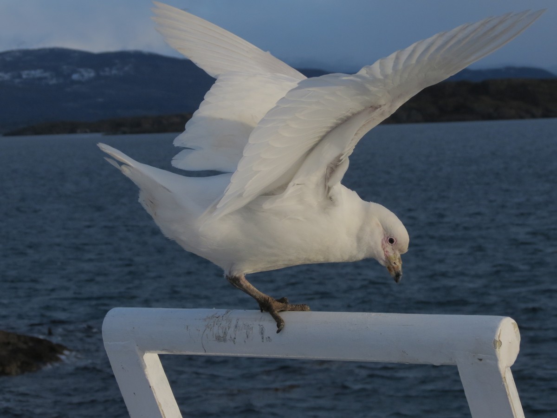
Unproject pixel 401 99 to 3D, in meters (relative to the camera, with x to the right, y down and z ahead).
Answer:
(0.54, -0.48, 3.39)

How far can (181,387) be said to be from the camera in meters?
11.6

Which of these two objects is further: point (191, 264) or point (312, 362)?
point (191, 264)

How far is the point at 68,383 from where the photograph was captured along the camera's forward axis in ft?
38.4

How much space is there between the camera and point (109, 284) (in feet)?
64.1

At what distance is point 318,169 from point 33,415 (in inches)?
337

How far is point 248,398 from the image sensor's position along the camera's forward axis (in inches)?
436

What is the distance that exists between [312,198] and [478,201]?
30227 mm

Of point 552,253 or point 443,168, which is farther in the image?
point 443,168

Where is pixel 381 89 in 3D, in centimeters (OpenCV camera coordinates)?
(44, -51, 329)

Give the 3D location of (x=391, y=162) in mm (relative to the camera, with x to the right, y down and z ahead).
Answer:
(8388, -3442, 57031)

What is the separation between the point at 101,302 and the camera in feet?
56.4

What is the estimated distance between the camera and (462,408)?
1062 centimetres

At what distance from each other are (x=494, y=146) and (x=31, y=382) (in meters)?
63.2

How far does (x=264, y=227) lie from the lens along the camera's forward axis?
3729 mm

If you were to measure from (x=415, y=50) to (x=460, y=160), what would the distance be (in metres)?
54.2

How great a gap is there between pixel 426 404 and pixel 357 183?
104 ft

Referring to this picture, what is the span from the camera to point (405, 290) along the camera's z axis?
1714cm

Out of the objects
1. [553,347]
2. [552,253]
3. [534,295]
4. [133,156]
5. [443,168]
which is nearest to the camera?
[553,347]

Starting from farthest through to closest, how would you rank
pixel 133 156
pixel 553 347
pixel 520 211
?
pixel 133 156, pixel 520 211, pixel 553 347

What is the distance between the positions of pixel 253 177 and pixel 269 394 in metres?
8.18

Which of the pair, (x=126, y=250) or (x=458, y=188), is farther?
(x=458, y=188)

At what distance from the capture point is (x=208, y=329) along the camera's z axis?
8.70 ft
